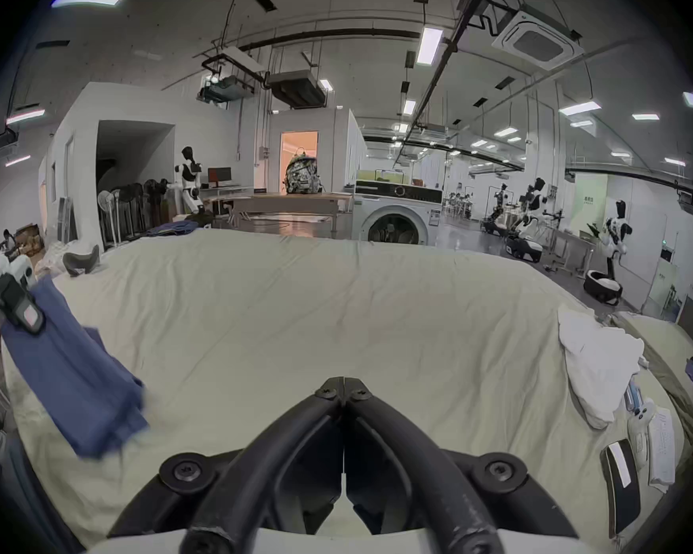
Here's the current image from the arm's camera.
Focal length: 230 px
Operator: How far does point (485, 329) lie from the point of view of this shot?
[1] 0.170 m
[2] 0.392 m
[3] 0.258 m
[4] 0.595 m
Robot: 2
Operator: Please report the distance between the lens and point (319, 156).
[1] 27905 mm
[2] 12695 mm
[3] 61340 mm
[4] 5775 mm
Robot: 4
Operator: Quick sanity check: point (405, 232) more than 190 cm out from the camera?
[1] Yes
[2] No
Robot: 2
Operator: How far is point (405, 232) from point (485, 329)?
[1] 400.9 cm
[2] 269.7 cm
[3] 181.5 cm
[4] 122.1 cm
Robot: 4
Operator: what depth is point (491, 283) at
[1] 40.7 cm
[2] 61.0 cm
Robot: 2
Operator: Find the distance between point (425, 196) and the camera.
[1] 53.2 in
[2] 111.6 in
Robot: 1
